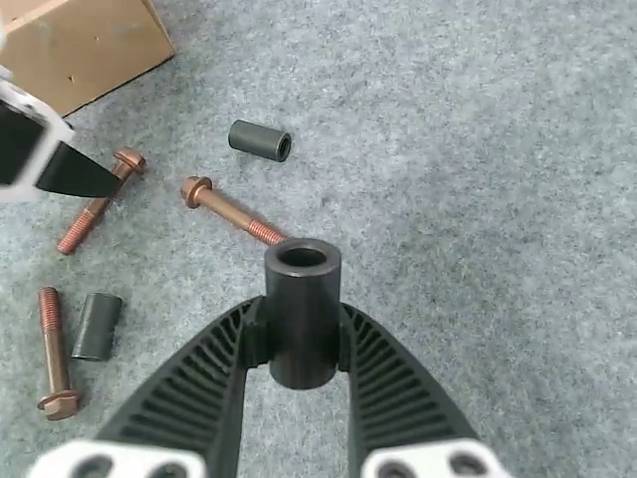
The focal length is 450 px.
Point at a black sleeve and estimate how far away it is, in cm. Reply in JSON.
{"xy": [301, 289], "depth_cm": 11.2}
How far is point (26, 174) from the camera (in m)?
0.20
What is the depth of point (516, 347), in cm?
21.7
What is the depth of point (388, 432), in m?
0.08
